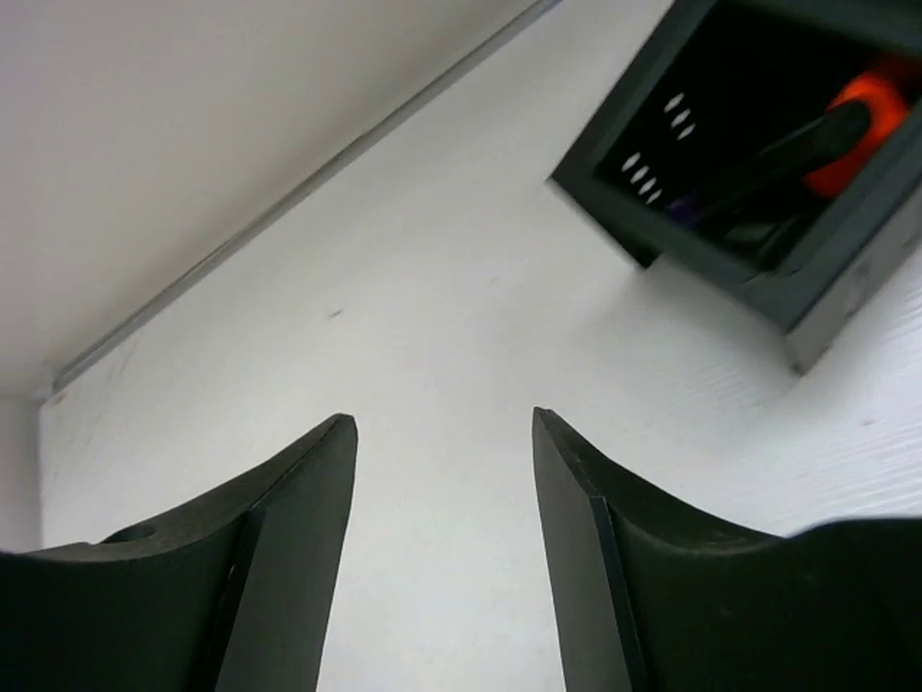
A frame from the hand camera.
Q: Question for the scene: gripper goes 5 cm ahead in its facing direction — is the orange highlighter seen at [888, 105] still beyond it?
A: yes
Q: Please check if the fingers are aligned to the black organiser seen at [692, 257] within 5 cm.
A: no
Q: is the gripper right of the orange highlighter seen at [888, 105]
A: no
